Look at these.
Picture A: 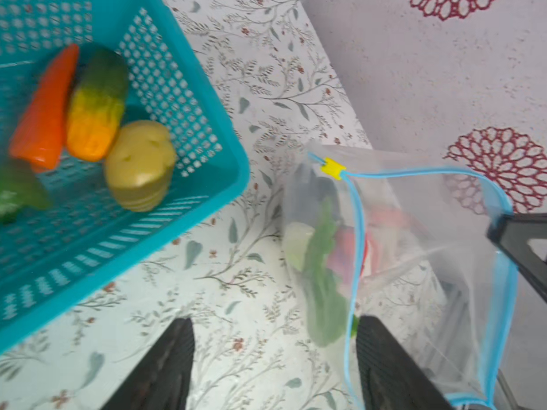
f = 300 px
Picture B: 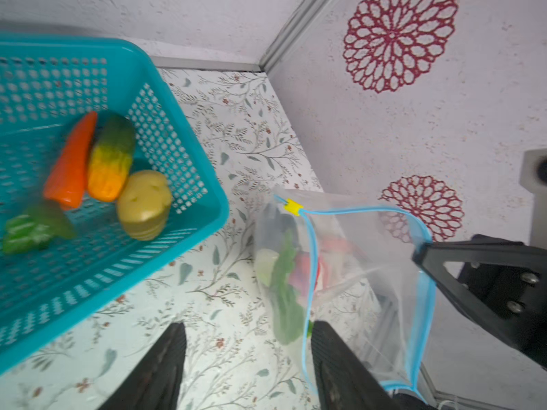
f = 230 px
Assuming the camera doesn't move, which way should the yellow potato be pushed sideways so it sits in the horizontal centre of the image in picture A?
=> right
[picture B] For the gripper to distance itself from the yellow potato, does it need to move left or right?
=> right
